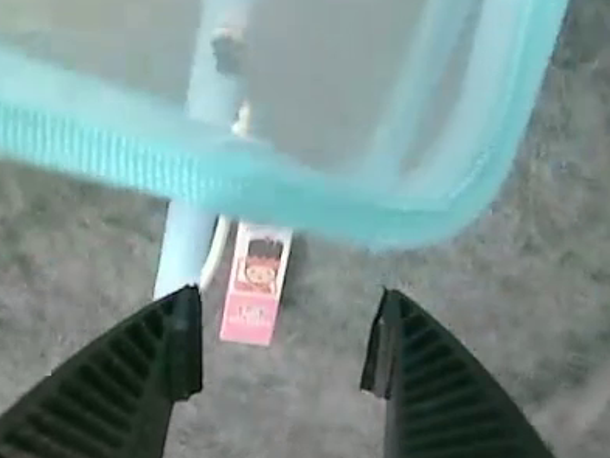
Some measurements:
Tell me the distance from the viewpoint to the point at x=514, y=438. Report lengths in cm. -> 9.9 centimetres.
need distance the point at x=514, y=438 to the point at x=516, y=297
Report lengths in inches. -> 5.5 inches.
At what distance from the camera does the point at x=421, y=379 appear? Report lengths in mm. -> 109 millimetres.
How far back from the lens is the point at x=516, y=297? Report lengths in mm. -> 234 millimetres.
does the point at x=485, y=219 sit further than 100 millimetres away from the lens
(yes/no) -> Yes.
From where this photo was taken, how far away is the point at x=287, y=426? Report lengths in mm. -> 253 millimetres.
